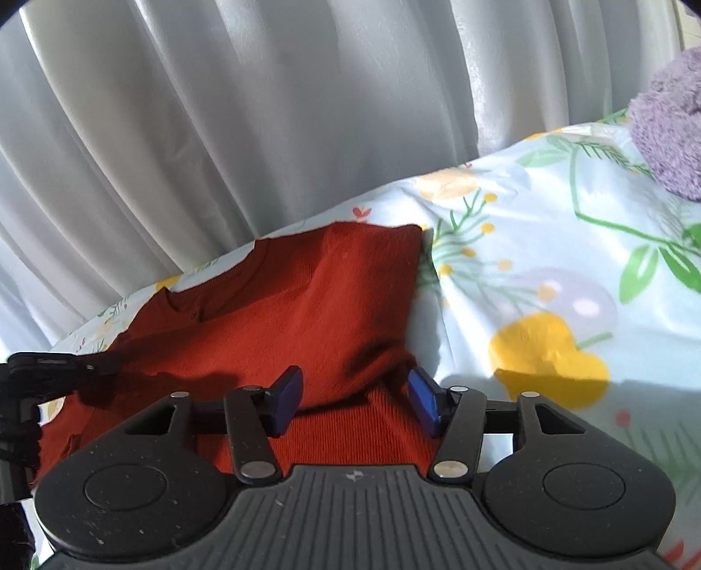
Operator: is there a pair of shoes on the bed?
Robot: no, no shoes there
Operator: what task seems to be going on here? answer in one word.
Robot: folding
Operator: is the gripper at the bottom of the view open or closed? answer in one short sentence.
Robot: the gripper is open.
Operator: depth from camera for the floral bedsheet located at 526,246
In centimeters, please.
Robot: 23.0 cm
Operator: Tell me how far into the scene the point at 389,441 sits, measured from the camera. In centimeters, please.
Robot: 17.5 cm
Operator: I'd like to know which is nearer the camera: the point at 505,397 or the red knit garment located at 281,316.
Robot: The point at 505,397
